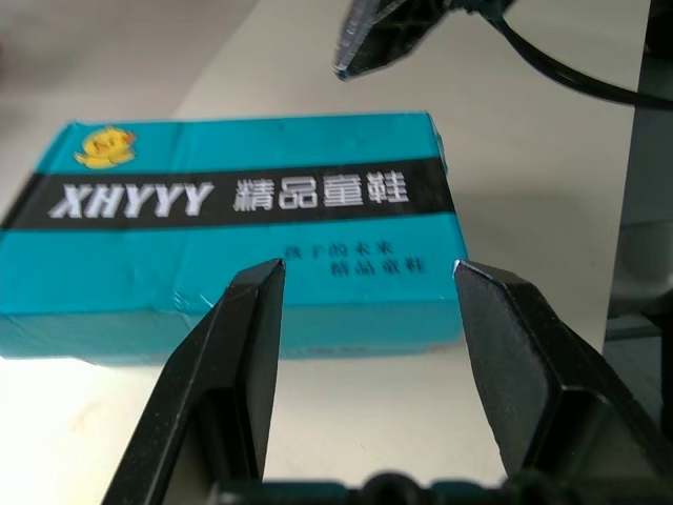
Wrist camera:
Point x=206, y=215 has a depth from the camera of 18.2cm.
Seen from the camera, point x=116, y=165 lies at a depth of 20.0cm.
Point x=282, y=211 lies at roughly 18.1cm from the camera.
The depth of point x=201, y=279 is 16.5cm.
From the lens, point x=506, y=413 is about 7.4cm away.
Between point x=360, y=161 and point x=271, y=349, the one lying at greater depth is point x=360, y=161.
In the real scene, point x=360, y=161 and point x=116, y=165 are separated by 11.7cm, point to point.
